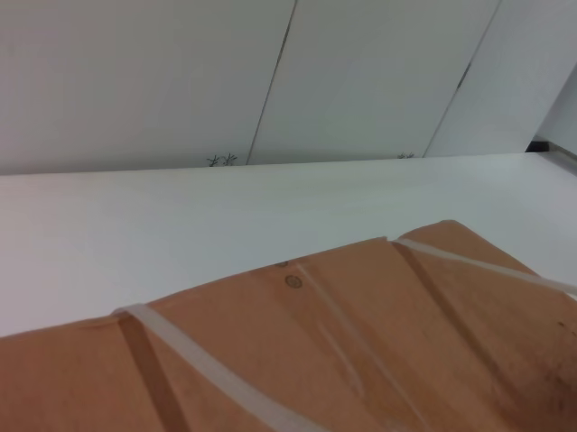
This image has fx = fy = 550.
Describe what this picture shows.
A brown, cardboard-like object with pale strips across it lies in front of a plain white surface, with pale upright panels behind.

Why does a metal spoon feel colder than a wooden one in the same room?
Metal conducts heat away from your hand faster than wood does.

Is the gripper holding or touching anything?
No gripper fingers can be clearly seen, so I can't tell that anything is being held.

Could you estimate how far the table @ (180, 225) is from the camera (mm)?
In this image, the depth of the table @ (180, 225) is roughly 608 mm.

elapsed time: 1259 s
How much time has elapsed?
1259 seconds

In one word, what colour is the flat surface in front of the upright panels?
White

